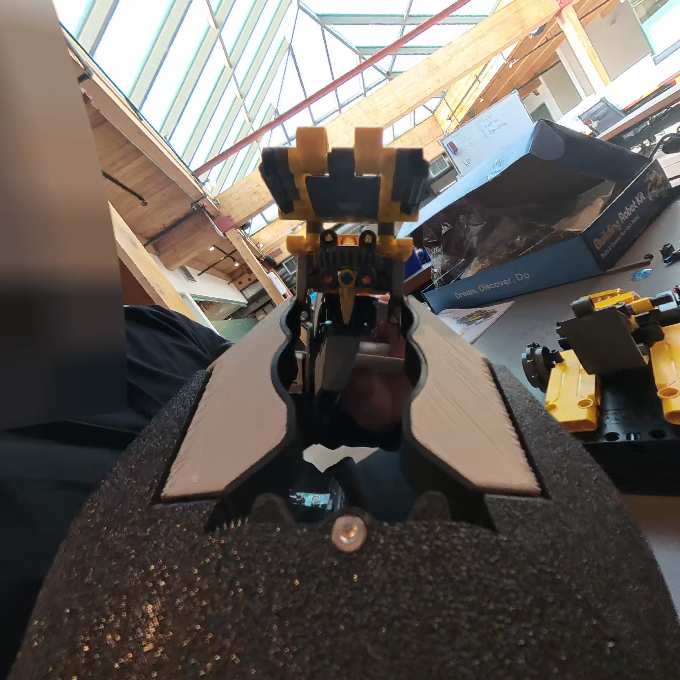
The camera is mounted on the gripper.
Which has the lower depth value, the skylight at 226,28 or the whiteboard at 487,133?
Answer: the whiteboard
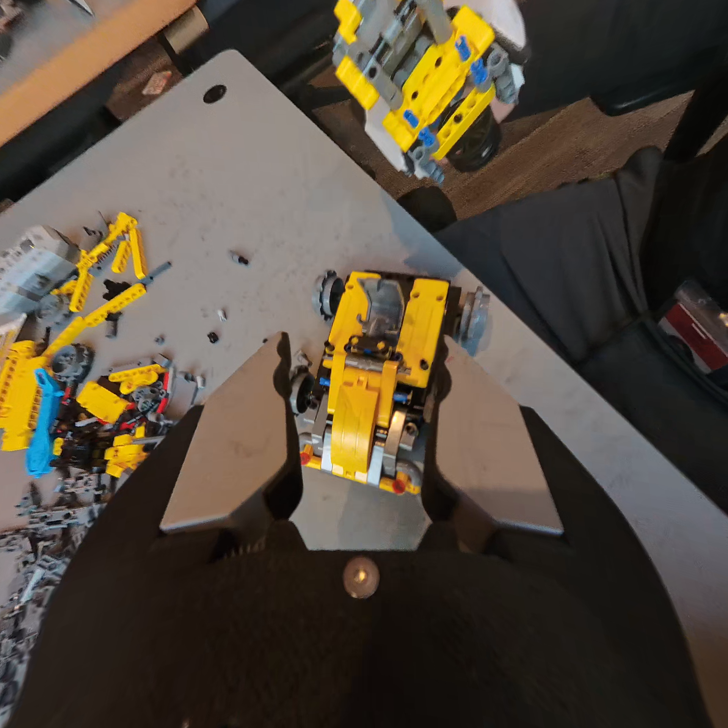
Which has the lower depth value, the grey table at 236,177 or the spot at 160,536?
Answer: the spot at 160,536
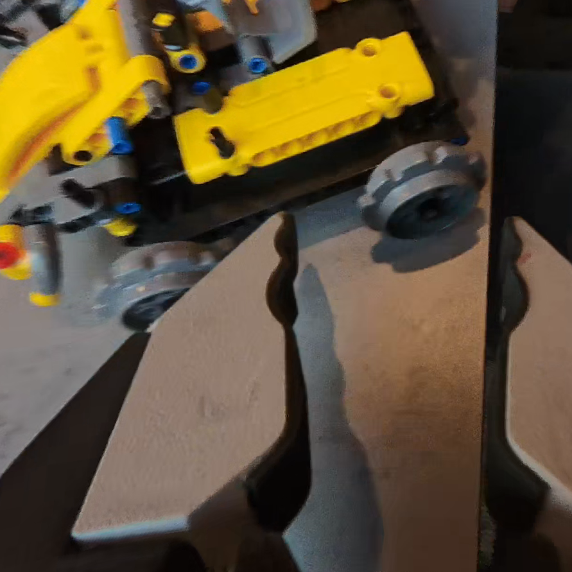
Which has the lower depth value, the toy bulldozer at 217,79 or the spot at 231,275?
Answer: the spot at 231,275
